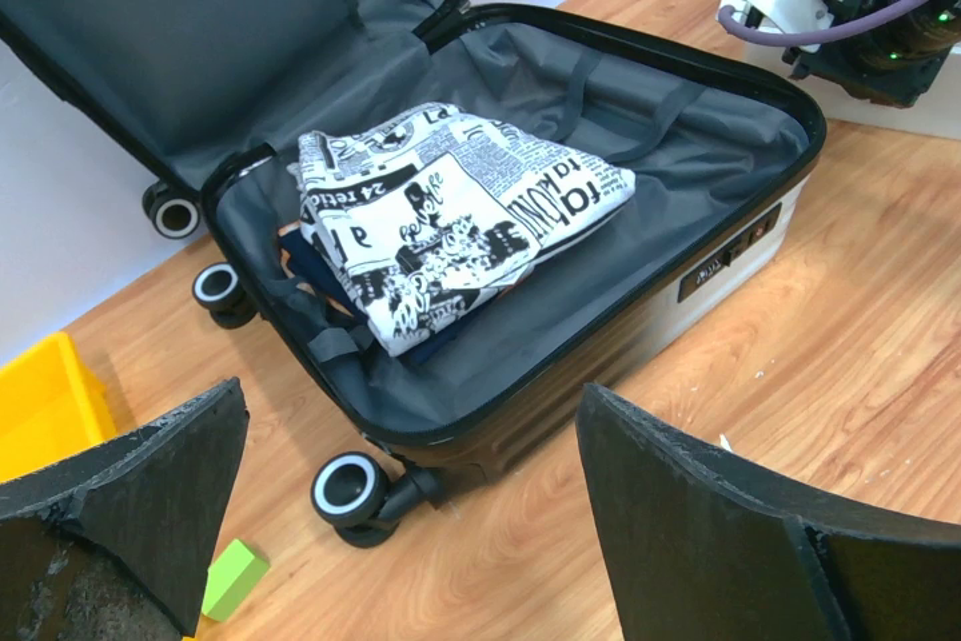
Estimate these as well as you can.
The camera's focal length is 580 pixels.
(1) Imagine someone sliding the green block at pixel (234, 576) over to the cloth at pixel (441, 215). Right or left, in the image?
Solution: right
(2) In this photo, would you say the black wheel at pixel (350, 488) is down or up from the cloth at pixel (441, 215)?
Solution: down
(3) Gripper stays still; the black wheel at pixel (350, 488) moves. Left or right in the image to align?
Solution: right
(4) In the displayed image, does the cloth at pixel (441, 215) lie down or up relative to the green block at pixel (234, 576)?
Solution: up
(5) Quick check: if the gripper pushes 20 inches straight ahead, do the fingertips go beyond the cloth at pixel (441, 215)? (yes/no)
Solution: yes
